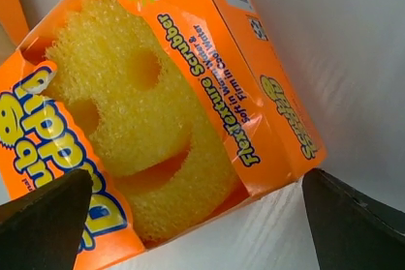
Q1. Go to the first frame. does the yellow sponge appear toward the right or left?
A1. left

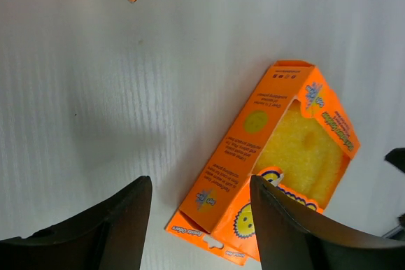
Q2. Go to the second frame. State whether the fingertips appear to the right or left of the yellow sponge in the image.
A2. left

